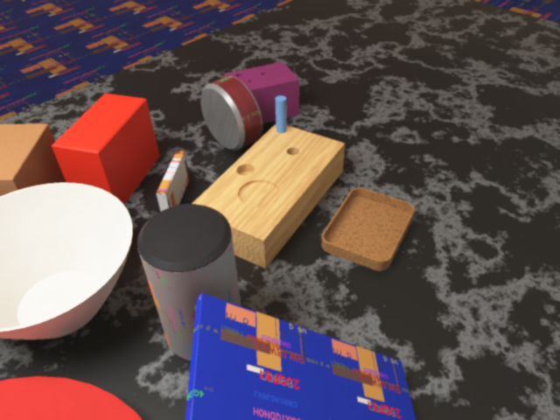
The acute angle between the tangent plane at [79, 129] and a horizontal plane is 0 degrees.
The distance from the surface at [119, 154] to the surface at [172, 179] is 6.2 cm.
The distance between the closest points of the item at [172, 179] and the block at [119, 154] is 4.3 cm.
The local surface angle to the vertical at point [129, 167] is 0 degrees.
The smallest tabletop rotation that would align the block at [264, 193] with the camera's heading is 32 degrees.
